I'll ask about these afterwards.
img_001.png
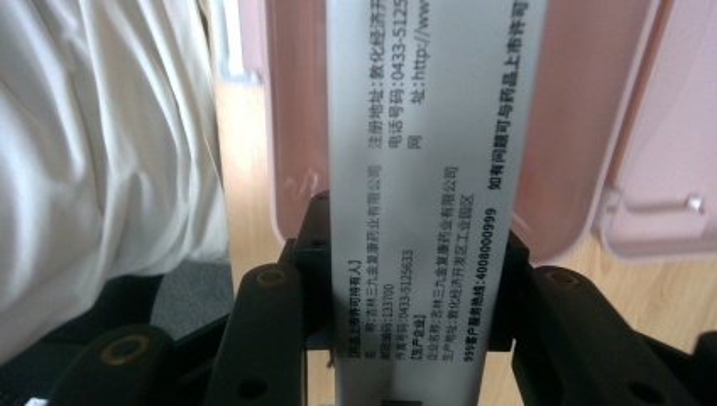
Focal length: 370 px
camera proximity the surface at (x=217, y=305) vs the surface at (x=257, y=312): The surface at (x=257, y=312)
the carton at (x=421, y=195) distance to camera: 2.6 inches
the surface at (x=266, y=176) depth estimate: 12.1 inches
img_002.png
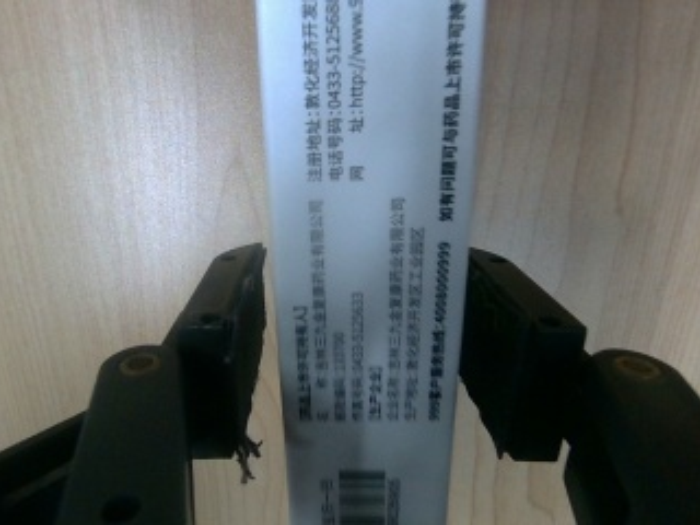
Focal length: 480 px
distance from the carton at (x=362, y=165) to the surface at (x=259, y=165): 4.0 inches
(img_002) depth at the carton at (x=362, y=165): 2.4 inches
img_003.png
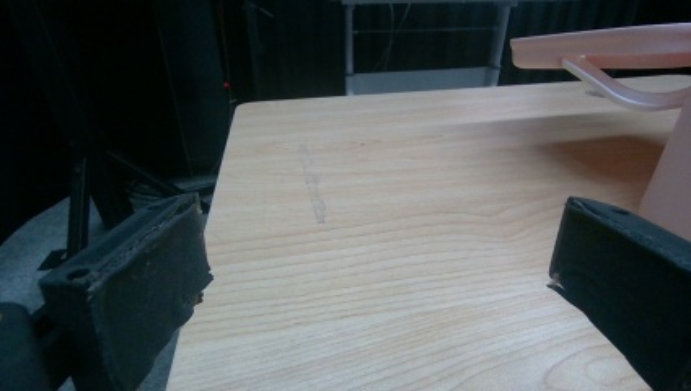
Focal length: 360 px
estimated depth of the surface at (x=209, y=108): 52.2 inches
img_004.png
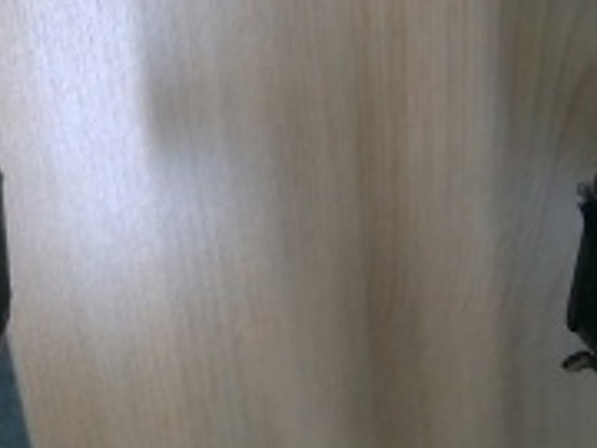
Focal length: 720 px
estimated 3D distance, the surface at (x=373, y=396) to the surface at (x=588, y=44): 3.3 inches
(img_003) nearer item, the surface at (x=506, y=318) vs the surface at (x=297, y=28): The surface at (x=506, y=318)
